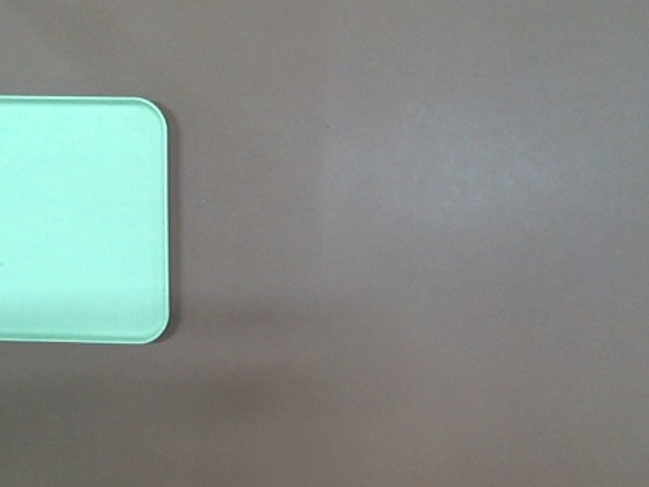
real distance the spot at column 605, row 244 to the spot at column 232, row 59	444 mm
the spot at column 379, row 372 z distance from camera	622 mm
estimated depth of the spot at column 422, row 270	617 mm
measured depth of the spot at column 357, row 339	623 mm
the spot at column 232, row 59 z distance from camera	625 mm
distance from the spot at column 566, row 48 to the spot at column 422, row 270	276 mm
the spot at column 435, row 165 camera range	615 mm
